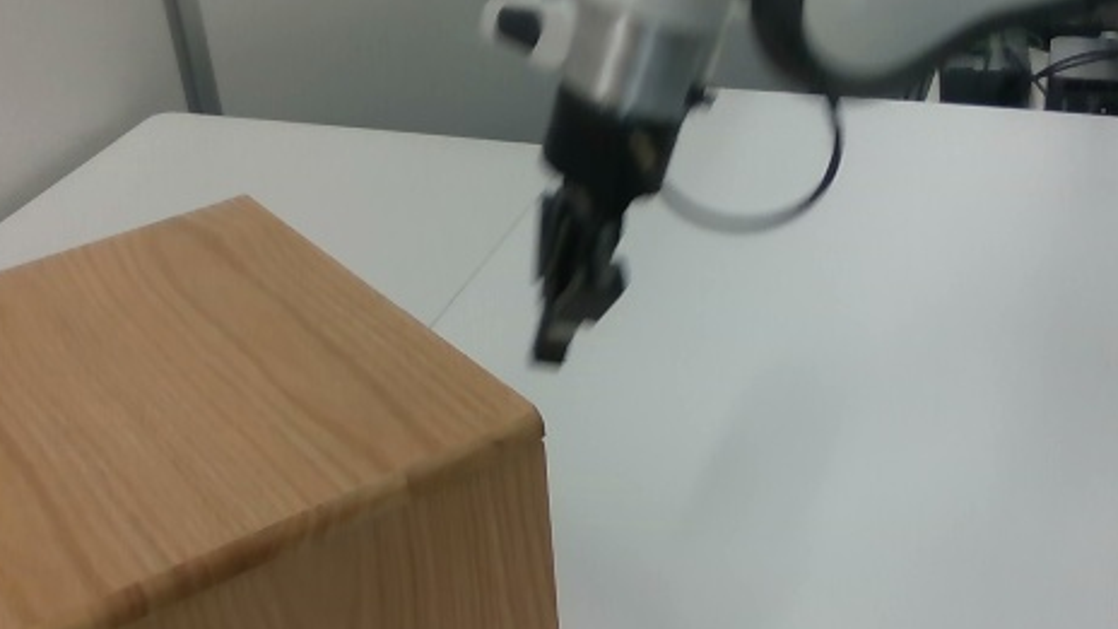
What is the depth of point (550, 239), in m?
0.886
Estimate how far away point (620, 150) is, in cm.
81.5
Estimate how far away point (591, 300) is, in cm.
85.3
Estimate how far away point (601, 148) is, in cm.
81.5
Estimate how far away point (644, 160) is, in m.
0.822
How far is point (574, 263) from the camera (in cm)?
86.5
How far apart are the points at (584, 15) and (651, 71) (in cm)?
4.7
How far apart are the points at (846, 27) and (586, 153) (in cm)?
18.3
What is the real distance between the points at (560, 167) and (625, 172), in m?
0.038
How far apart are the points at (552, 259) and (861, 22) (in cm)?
25.6
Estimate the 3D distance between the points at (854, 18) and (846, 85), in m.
0.039
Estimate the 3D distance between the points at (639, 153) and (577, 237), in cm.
6.5
